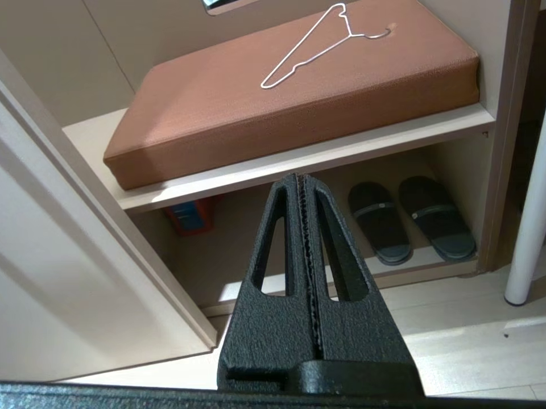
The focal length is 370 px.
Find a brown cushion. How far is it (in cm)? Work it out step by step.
Location: (205, 122)
Endpoints: (118, 126), (462, 40)
Span in the image = √((462 - 118)² + (126 - 40)²) = 355 px
True span ≈ 65.7 cm
Depth = focal length × true span / span in the image = 370 × 65.7 / 355 = 68.5 cm
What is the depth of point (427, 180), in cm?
94.0
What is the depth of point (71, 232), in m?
0.61
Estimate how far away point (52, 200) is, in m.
0.57
